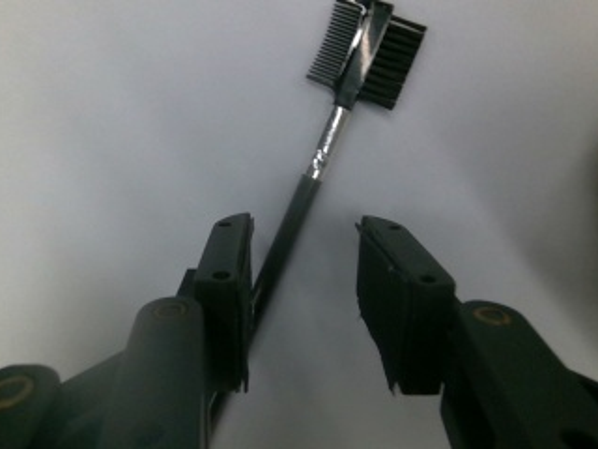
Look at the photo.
### How do the handle at 322,159 and point 410,362 compare, which is closer to the camera?
point 410,362

### Tell me the distance between the camera and point 400,216.
approx. 11.5cm

### Depth reading at point 178,186?
approx. 11.8cm

